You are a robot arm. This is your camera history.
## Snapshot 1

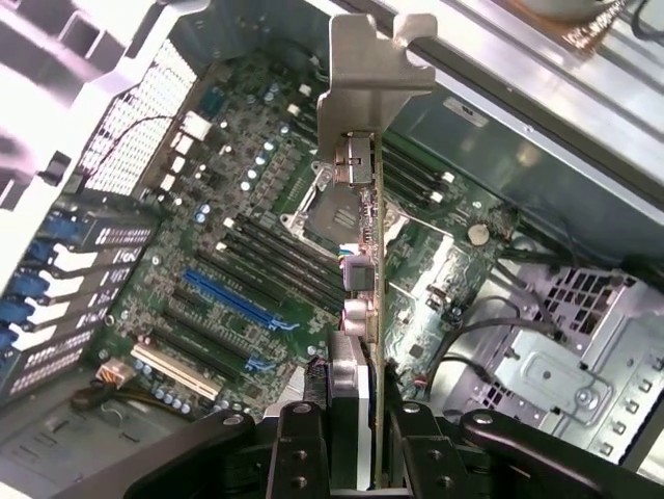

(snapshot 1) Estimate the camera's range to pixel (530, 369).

305 millimetres.

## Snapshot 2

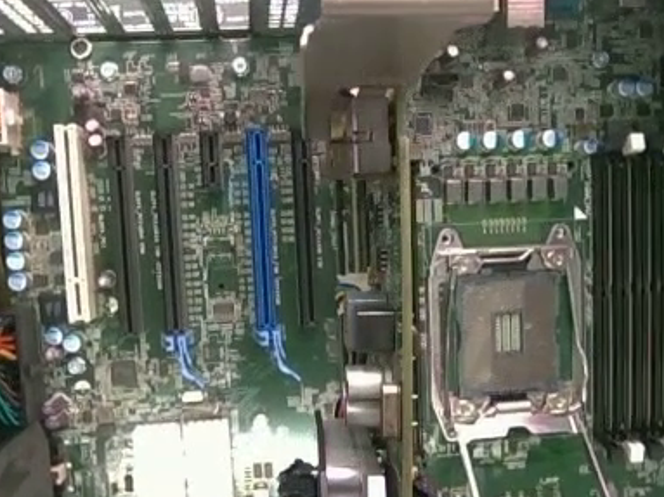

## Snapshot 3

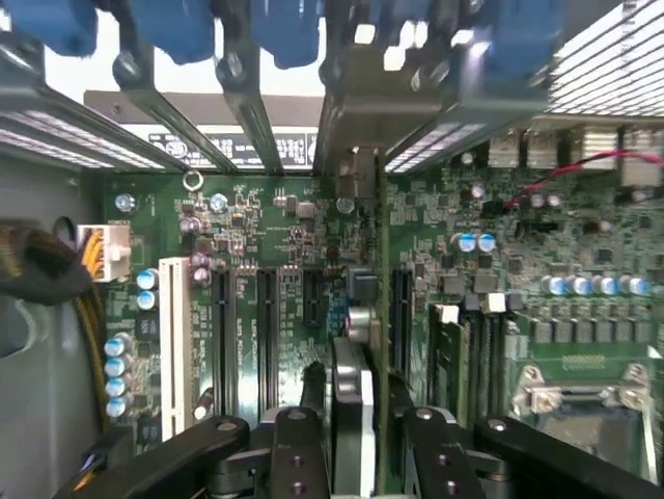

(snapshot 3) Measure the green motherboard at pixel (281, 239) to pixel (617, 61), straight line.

Straight line: 136 millimetres.

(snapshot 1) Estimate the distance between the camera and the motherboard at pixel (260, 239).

It's about 367 millimetres away.

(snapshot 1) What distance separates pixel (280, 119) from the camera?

Around 369 millimetres.

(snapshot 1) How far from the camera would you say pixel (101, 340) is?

That's 375 millimetres.

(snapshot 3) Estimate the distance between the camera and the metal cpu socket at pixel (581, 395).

The metal cpu socket at pixel (581, 395) sits about 201 millimetres away.

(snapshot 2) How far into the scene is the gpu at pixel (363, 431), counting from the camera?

Roughly 137 millimetres from the viewpoint.

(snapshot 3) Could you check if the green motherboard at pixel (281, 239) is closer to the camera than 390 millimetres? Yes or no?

Yes.

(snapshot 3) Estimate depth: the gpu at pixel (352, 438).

Maybe 108 millimetres.

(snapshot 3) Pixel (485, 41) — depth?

Its depth is about 76 millimetres.

